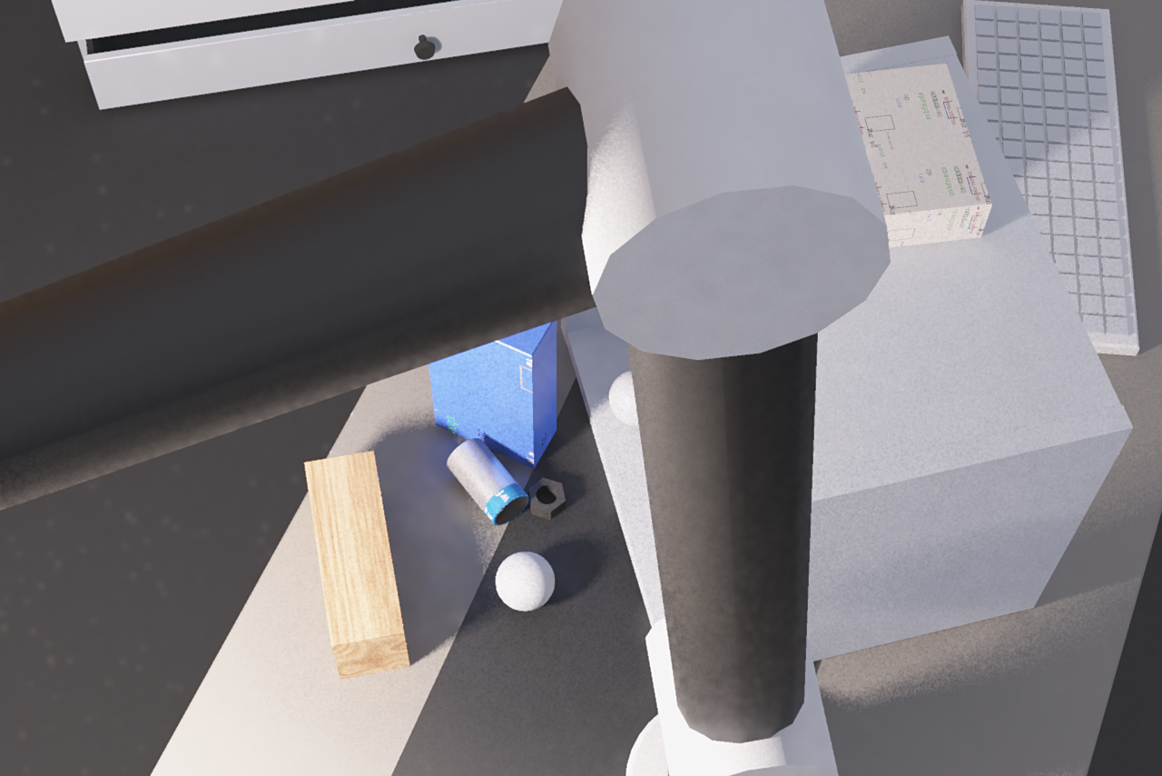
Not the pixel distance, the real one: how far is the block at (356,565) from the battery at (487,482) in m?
0.12

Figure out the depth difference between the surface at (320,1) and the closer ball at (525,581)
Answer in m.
0.86

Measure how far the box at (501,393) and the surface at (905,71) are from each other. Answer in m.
0.36

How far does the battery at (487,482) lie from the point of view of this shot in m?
1.36

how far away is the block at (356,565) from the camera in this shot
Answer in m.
1.30

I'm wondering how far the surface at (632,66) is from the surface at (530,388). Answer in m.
0.71

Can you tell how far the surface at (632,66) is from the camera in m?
0.60

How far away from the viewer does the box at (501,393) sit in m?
1.33

